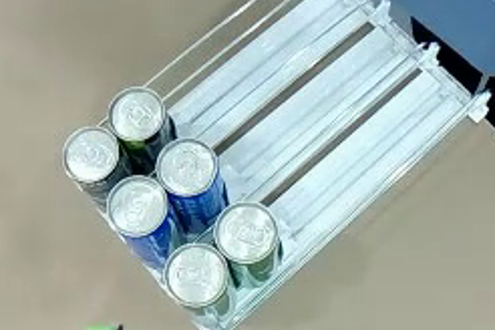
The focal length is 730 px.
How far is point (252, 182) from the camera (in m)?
0.74
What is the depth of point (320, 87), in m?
0.78
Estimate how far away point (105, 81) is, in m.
0.78
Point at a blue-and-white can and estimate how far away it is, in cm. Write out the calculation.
Position in the image: (188, 174)
Edges: (167, 196), (218, 173)
Size in pixels = √((218 − 167)² + (196 − 173)²) = 56 px
Actual size ≈ 4.7 cm
Distance from the camera = focal length × actual size / size in pixels = 730 × 4.7 / 56 = 61.3 cm
